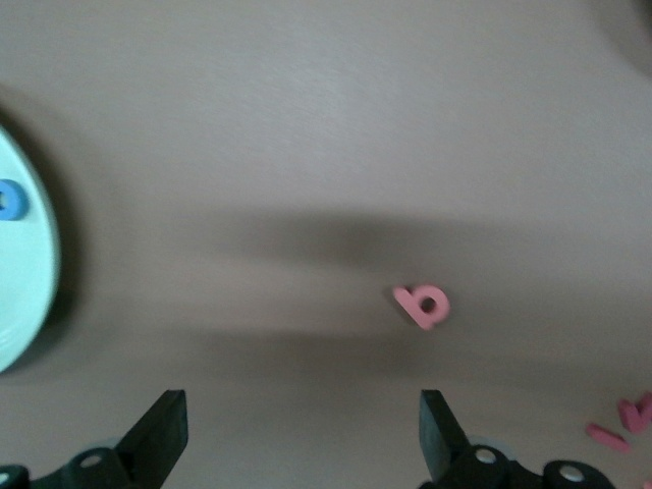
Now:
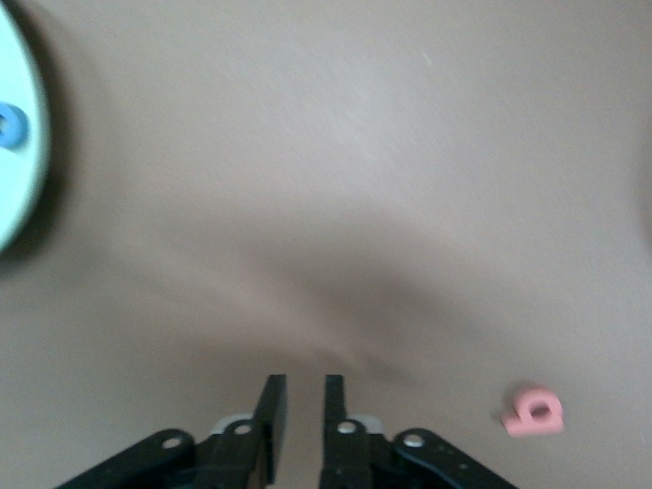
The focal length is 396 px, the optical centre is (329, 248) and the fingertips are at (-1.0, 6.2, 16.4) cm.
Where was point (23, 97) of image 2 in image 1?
[10, 168]
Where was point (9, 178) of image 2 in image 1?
[26, 247]
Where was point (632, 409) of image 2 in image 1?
out of view
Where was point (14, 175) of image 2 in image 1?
[31, 242]
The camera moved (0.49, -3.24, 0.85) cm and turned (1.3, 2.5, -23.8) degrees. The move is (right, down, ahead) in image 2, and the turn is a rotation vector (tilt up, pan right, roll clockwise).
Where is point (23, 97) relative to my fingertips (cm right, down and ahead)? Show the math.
Same point in image 1: (10, 168)
Lens distortion: small
With the camera's turn undone = (10, 168) rotated by (-1.3, -2.5, 23.8) degrees = (44, 46)
Disparity in y = 46 - 97 = -51 px
Pixels from centre = 46 - 248 = -202 px
Depth = (focal length · move down - pixels from centre · move ahead) / disparity = (396 · (-3.24) - (-202) · 0.85) / (-51) = (-1283.04 - (-171.7)) / (-51) = -1111.34 / (-51) = 21.8 cm
Right of the camera ≈ -17.0 cm
Down from the camera ≈ -8.4 cm
From the fingertips = (right, down, depth) - fingertips = (-17.0, -8.4, 21.8) - (-1.0, 6.2, 16.4) = (-16.0, -14.6, 5.4) cm
Between the fingers? no
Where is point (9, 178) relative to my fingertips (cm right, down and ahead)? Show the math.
Same point in image 1: (26, 247)
Lens distortion: small
With the camera's turn undone = (26, 247) rotated by (-1.3, -2.5, 23.8) degrees = (25, 126)
Disparity in y = 126 - 178 = -52 px
Pixels from centre = 126 - 248 = -122 px
Depth = (focal length · move down - pixels from centre · move ahead) / disparity = (396 · (-3.24) - (-122) · 0.85) / (-52) = (-1283.04 - (-103.7)) / (-52) = -1179.34 / (-52) = 22.7 cm
Right of the camera ≈ -18.5 cm
Down from the camera ≈ -4.1 cm
From the fingertips = (right, down, depth) - fingertips = (-18.5, -4.1, 22.7) - (-1.0, 6.2, 16.4) = (-17.5, -10.3, 6.3) cm
Between the fingers? no
